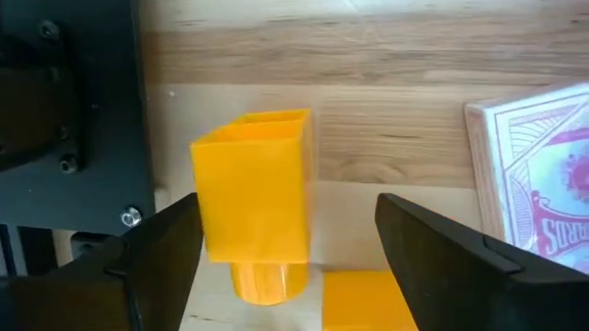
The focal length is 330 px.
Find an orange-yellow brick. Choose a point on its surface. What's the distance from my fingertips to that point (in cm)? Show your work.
Where the fingertips would meet: pixel (294, 207), depth ≈ 11.0 cm
Orange-yellow brick: pixel (253, 193), depth ≈ 9.2 cm
Ahead = object depth − fingertip depth = 9.2 − 11.0 = -1.8 cm
Right of the fingertips ≈ -1.3 cm
Down from the fingertips ≈ -0.7 cm
Straight-line distance = √(ahead² + right² + down²) = √((-1.8)² + (-1.3)² + (-0.7)²) = 2.3 cm
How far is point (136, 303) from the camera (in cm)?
6.0
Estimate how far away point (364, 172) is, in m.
0.148
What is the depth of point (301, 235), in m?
0.092
